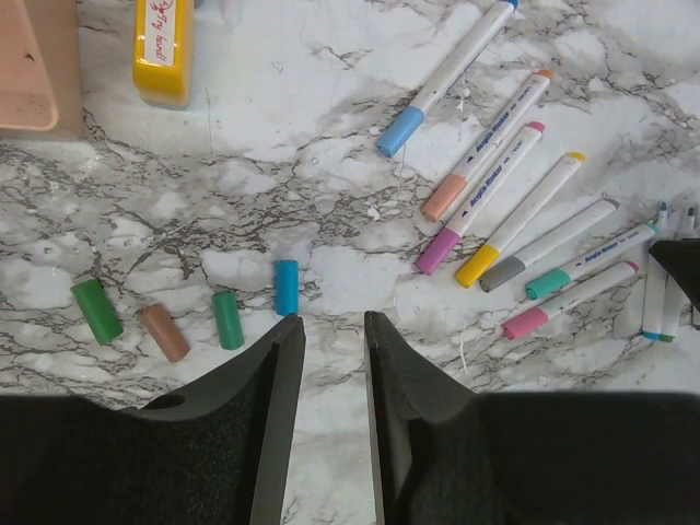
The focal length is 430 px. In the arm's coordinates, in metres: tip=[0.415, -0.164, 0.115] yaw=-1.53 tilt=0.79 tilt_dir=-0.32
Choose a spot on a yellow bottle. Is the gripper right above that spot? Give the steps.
Yellow bottle: pixel (162, 49)
Going straight down, the gripper lands at: (282, 279)
Offset right in the image ≈ -0.052 m
Offset up in the image ≈ 0.097 m
Image right, in the arm's axes = (cos(yaw), sin(yaw)) = (cos(-1.53), sin(-1.53)) = (0.041, -0.999)
Image up, in the arm's axes = (-sin(yaw), cos(yaw)) = (0.999, 0.041)
Move = offset right × image right + offset up × image up = -0.052 × (0.041, -0.999) + 0.097 × (0.999, 0.041) = (0.095, 0.056) m
New position = tip + move = (0.415, -0.164) + (0.095, 0.056) = (0.510, -0.108) m
Length of the move = √(0.095² + 0.056²) = 0.110 m
Lined up (within 0.02 m)? 0.110 ≥ 0.02, so no
